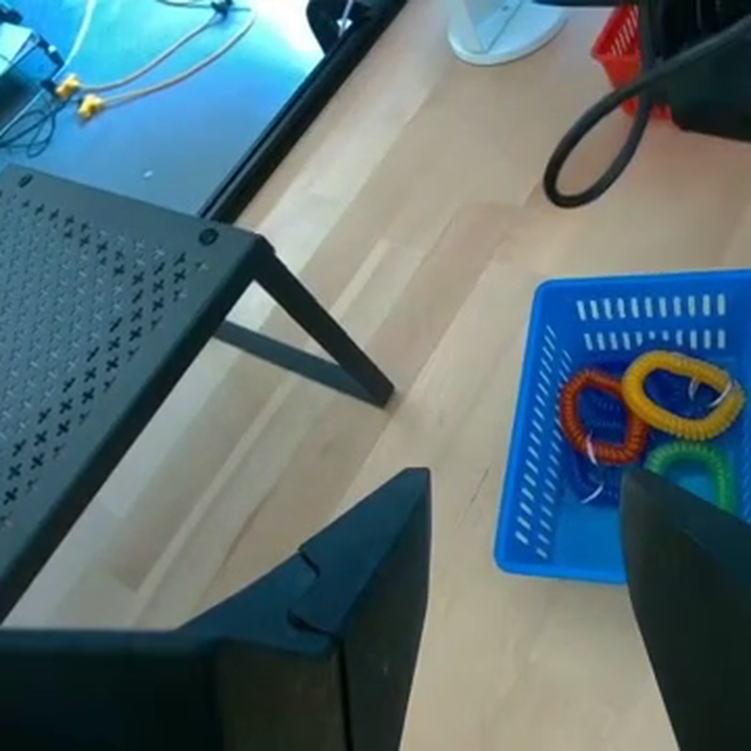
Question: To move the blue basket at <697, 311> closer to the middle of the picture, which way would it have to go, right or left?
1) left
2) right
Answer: 1) left

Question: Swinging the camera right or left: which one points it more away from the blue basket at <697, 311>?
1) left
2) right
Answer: 1) left

